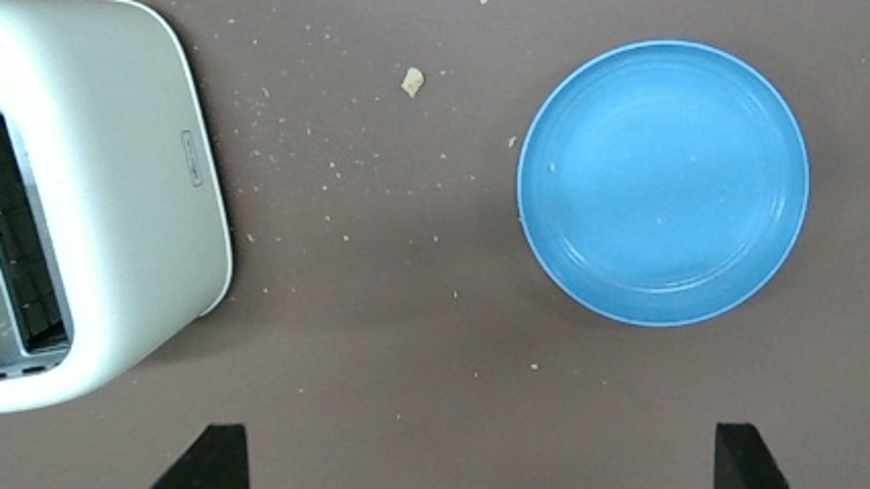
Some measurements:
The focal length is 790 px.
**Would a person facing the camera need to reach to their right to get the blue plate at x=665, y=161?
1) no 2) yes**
1

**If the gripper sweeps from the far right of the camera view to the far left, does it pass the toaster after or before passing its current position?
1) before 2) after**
2

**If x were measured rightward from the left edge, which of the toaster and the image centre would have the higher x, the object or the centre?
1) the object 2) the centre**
2

